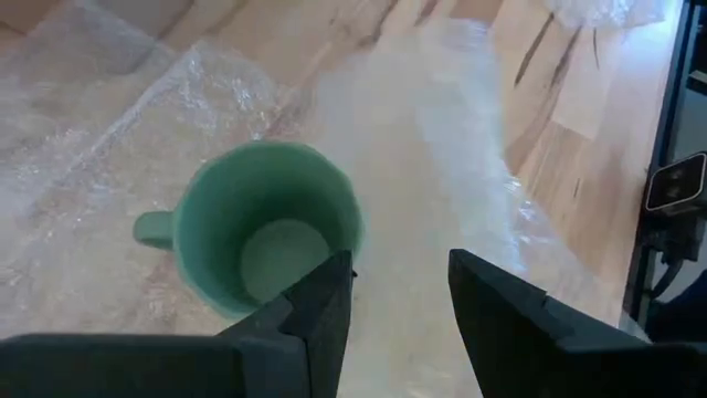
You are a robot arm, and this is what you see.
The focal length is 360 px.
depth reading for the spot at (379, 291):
25.5 centimetres
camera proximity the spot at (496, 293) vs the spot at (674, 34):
The spot at (496, 293)
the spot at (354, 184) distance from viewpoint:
28.3 centimetres
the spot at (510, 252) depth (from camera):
27.7 centimetres
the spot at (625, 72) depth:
36.2 centimetres
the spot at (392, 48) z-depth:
33.8 centimetres
